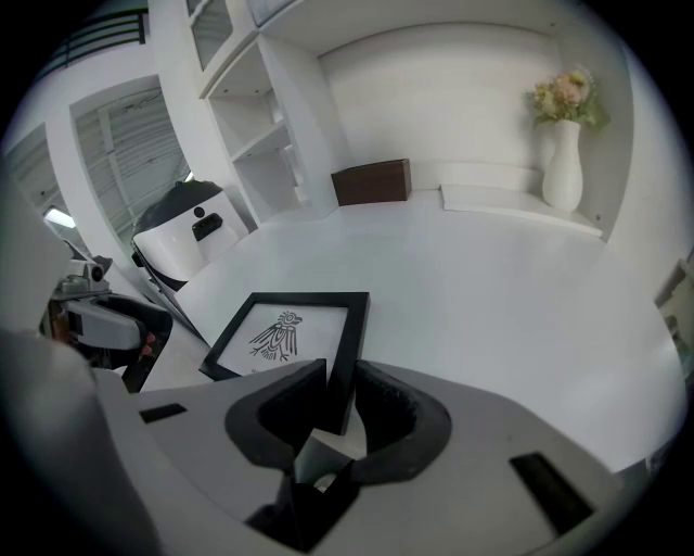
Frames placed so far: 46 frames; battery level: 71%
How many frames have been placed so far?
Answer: 46 frames
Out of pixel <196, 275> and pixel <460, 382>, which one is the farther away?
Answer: pixel <196, 275>
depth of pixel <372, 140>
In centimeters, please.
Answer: 41.6
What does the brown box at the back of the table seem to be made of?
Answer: Dark wood
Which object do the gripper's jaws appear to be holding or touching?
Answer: They appear to be at the edge of a black picture frame.
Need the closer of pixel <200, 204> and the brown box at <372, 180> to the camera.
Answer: brown box at <372, 180>
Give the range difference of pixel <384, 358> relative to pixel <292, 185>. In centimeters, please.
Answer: -50.3
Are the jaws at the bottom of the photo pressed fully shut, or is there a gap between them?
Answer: There is a gap between them
